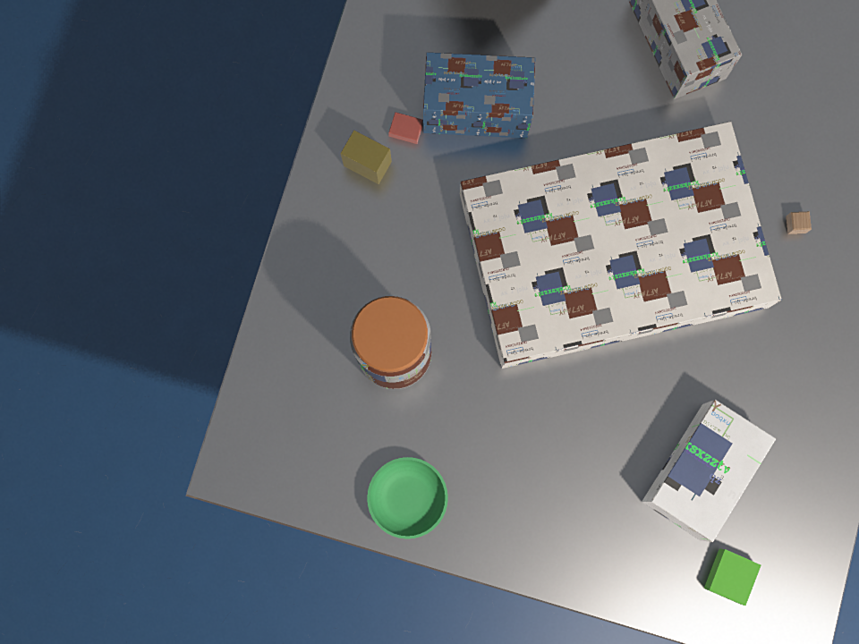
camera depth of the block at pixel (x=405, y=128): 1.32 m.
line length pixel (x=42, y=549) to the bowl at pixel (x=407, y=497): 0.89 m.
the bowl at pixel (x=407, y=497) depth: 1.26 m.
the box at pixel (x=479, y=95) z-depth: 1.25 m.
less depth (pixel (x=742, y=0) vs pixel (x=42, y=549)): Pixel (x=742, y=0).
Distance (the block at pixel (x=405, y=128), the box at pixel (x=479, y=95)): 0.11 m.
